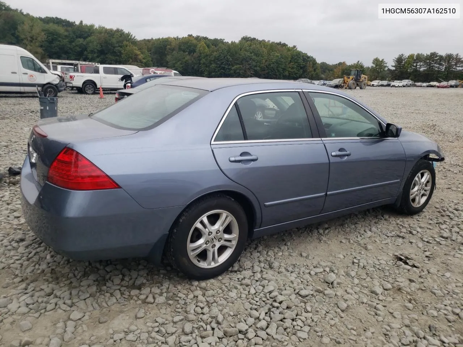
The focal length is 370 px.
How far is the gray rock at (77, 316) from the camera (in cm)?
245.7
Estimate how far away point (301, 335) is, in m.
2.410
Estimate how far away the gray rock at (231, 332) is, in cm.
239.8
